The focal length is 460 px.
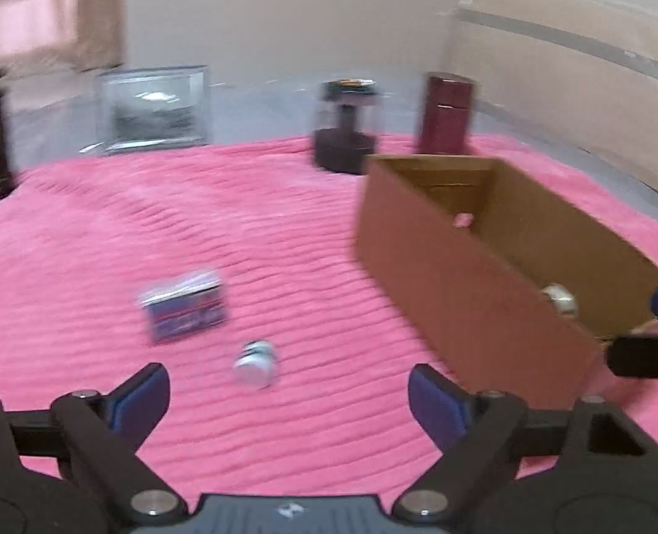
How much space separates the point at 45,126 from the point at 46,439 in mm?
1121

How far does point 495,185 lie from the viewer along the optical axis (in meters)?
0.603

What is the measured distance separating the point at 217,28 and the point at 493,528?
1521mm

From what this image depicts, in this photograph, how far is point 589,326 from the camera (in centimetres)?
48.5

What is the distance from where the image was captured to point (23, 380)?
1.139ft

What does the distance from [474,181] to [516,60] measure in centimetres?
112.7

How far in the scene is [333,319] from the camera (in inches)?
18.74

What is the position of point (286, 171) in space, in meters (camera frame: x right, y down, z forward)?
(-0.072, -0.164, 0.779)

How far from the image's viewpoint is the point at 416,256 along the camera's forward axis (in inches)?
17.61

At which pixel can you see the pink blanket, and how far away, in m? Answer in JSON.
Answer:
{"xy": [55, 269], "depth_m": 0.488}

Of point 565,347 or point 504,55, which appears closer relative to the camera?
point 565,347

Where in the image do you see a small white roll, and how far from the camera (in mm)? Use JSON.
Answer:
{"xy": [257, 364], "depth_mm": 380}

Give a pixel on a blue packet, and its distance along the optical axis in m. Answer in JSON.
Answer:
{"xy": [185, 307], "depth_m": 0.415}

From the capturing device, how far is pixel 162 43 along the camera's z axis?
1.244 m

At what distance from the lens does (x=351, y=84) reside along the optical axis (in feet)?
2.540

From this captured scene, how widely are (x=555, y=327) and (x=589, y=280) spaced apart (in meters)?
0.235

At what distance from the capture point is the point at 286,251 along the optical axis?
0.570m

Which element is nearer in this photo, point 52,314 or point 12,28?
point 52,314

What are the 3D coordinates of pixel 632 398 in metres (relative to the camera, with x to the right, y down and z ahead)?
(0.332, 0.142, 0.406)

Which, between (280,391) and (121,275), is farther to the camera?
(121,275)
